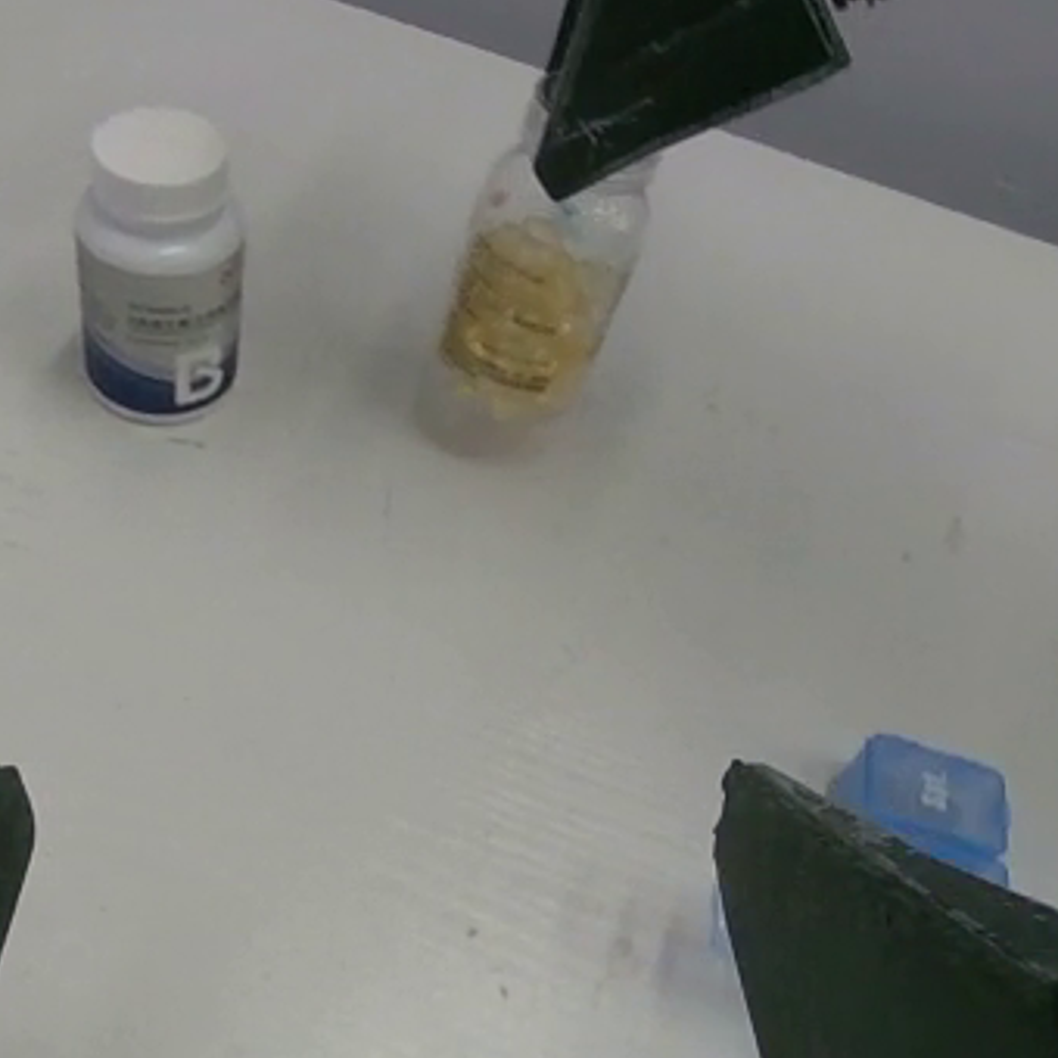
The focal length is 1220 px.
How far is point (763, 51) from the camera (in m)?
0.28
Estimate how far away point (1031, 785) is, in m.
0.36
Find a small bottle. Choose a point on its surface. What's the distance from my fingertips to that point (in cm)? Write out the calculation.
Where the fingertips would meet: pixel (360, 795), depth: about 14.9 cm
Small bottle: pixel (160, 238), depth: about 34.5 cm
Ahead = object depth - fingertip depth = 34.5 - 14.9 = 19.6 cm
Right of the fingertips: about -5.7 cm
Down from the fingertips: about -13.4 cm
Distance = sqrt(ahead^2 + right^2 + down^2) = sqrt(19.6^2 + (-5.7)^2 + (-13.4)^2) = 24.4 cm
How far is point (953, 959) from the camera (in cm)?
8.8
